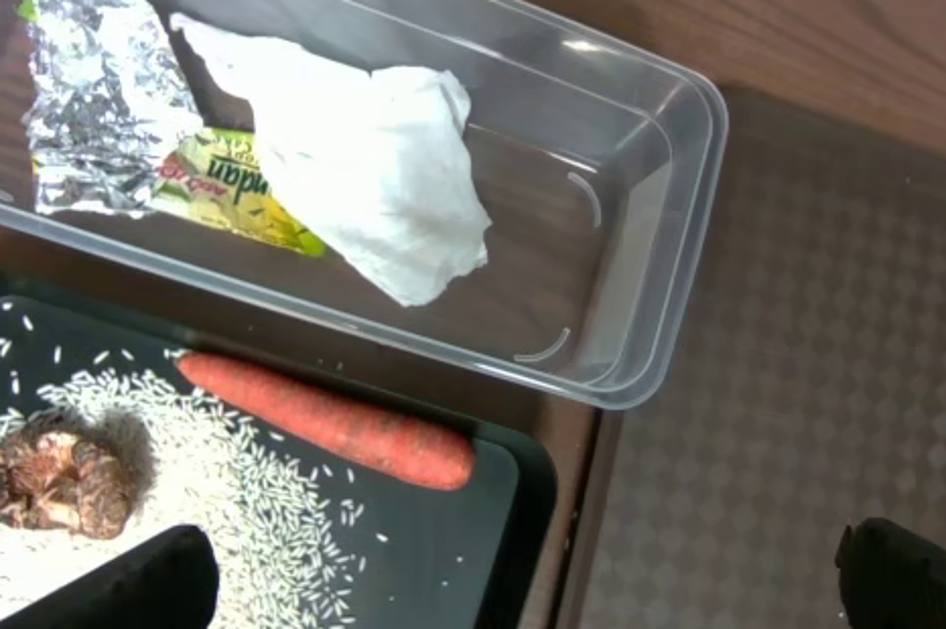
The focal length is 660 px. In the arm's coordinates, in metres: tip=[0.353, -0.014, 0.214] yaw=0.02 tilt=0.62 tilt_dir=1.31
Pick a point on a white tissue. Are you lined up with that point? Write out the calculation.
White tissue: at (366, 163)
Spot straight below the gripper: (437, 459)
Offset right in the picture ≈ -0.036 m
Offset up in the picture ≈ 0.129 m
Picture right, in the arm's axes = (cos(yaw), sin(yaw)) = (cos(0.02), sin(0.02)) = (1.000, 0.020)
Picture up, in the arm's axes = (-sin(yaw), cos(yaw)) = (-0.020, 1.000)
Move = offset right × picture right + offset up × picture up = -0.036 × (1.000, 0.020) + 0.129 × (-0.020, 1.000) = (-0.039, 0.128) m
Goal = tip + move = (0.353, -0.014) + (-0.039, 0.128) = (0.314, 0.114) m
Length of the move = √((-0.039)² + 0.128²) = 0.134 m
Lined up (within 0.02 m)? 0.134 ≥ 0.02, so no
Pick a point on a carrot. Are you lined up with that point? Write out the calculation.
Carrot: at (366, 433)
Spot straight below the gripper: (437, 459)
Offset right in the picture ≈ -0.031 m
Offset up in the picture ≈ 0.012 m
Picture right, in the arm's axes = (cos(yaw), sin(yaw)) = (cos(0.02), sin(0.02)) = (1.000, 0.020)
Picture up, in the arm's axes = (-sin(yaw), cos(yaw)) = (-0.020, 1.000)
Move = offset right × picture right + offset up × picture up = -0.031 × (1.000, 0.020) + 0.012 × (-0.020, 1.000) = (-0.031, 0.011) m
Goal = tip + move = (0.353, -0.014) + (-0.031, 0.011) = (0.322, -0.003) m
Length of the move = √((-0.031)² + 0.011²) = 0.033 m
Lined up (within 0.02 m)? 0.033 ≥ 0.02, so no
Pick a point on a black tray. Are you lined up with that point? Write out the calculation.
Black tray: at (437, 599)
Spot straight below the gripper: (437, 459)
Offset right in the picture ≈ 0.003 m
Offset up in the picture ≈ -0.065 m
Picture right, in the arm's axes = (cos(yaw), sin(yaw)) = (cos(0.02), sin(0.02)) = (1.000, 0.020)
Picture up, in the arm's axes = (-sin(yaw), cos(yaw)) = (-0.020, 1.000)
Move = offset right × picture right + offset up × picture up = 0.003 × (1.000, 0.020) + (-0.065) × (-0.020, 1.000) = (0.004, -0.065) m
Goal = tip + move = (0.353, -0.014) + (0.004, -0.065) = (0.357, -0.079) m
Length of the move = √(0.004² + (-0.065)²) = 0.065 m
Lined up (within 0.02 m)? 0.065 ≥ 0.02, so no
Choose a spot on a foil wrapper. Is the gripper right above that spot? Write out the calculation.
Foil wrapper: at (112, 118)
Spot straight below the gripper: (437, 459)
Offset right in the picture ≈ -0.144 m
Offset up in the picture ≈ 0.144 m
Picture right, in the arm's axes = (cos(yaw), sin(yaw)) = (cos(0.02), sin(0.02)) = (1.000, 0.020)
Picture up, in the arm's axes = (-sin(yaw), cos(yaw)) = (-0.020, 1.000)
Move = offset right × picture right + offset up × picture up = -0.144 × (1.000, 0.020) + 0.144 × (-0.020, 1.000) = (-0.147, 0.141) m
Goal = tip + move = (0.353, -0.014) + (-0.147, 0.141) = (0.206, 0.127) m
Length of the move = √((-0.147)² + 0.141²) = 0.204 m
Lined up (within 0.02 m)? 0.204 ≥ 0.02, so no
